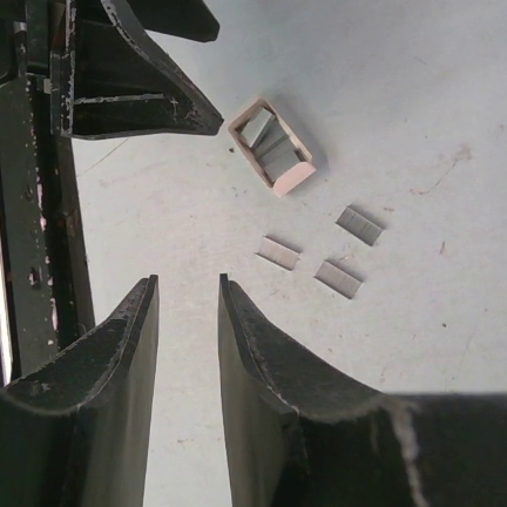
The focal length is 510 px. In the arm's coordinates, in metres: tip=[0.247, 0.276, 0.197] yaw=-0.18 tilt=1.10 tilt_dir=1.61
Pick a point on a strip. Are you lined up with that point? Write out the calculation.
Strip: at (338, 279)
Where the gripper would land if it went straight down: (306, 302)
Gap right in the image ≈ 0.020 m
Gap up in the image ≈ 0.014 m
Image right, in the arm's axes = (cos(yaw), sin(yaw)) = (cos(-0.18), sin(-0.18)) = (0.984, -0.179)
Image up, in the arm's axes = (-sin(yaw), cos(yaw)) = (0.179, 0.984)
Move = gap right × image right + gap up × image up = 0.020 × (0.984, -0.179) + 0.014 × (0.179, 0.984) = (0.022, 0.010) m
New position = tip + move = (0.247, 0.276) + (0.022, 0.010) = (0.269, 0.286) m
Length of the move = √(0.022² + 0.010²) = 0.024 m
Lined up (within 0.02 m)? 0.024 ≥ 0.02, so no
